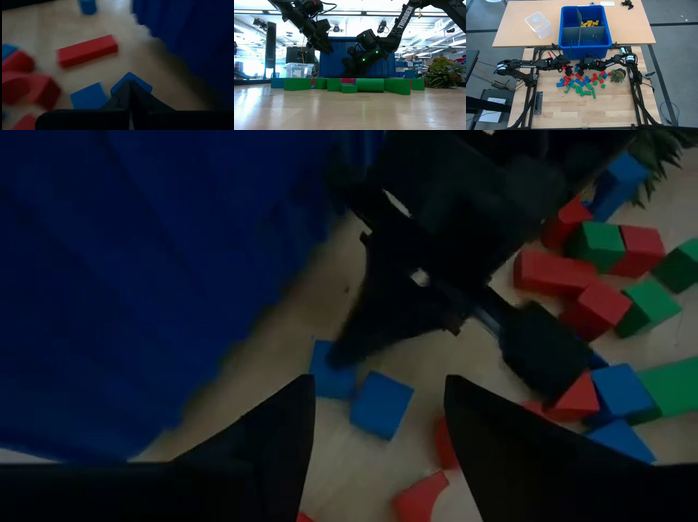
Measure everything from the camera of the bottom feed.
how far forward along the gripper's axis is the blue block located at [381, 406] relative to the finger tips
[A] 16.7 centimetres
[B] 9.3 centimetres
[C] 5.2 centimetres
B
is it lined up with the blue block located at [381, 406] within 3.2 centimetres or not
[A] No
[B] Yes
A
